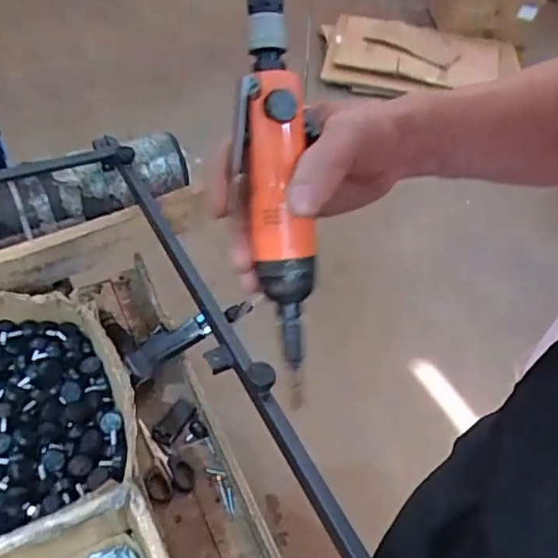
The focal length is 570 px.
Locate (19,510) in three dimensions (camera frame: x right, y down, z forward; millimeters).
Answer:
(-280, 249, 617)

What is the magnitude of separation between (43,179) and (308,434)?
3.820 ft

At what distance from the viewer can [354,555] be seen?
1.620 feet

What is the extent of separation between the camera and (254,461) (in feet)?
4.48

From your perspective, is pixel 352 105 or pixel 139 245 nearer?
pixel 352 105

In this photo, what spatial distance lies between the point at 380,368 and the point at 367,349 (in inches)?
3.22

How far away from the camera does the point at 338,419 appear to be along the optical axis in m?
1.77

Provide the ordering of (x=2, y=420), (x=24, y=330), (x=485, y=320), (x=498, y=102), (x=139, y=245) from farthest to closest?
1. (x=485, y=320)
2. (x=139, y=245)
3. (x=24, y=330)
4. (x=2, y=420)
5. (x=498, y=102)

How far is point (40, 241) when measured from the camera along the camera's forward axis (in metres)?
0.80

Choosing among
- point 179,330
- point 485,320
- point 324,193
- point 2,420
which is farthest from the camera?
point 485,320

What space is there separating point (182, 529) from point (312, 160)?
605 mm

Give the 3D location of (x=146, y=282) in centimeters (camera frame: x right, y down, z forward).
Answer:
(-23.4, 0.5, 100.6)

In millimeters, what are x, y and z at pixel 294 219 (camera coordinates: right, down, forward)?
(9, -35, 336)

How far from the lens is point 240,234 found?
36.2 cm

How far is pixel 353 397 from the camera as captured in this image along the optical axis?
1766 mm

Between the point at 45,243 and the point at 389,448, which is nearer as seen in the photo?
the point at 45,243

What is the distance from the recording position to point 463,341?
173.6cm

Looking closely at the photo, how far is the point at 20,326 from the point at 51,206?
0.19 m

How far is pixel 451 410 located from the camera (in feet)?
5.99

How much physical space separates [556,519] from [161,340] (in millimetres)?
675

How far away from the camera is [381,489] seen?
1.80 meters

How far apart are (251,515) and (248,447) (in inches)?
24.66
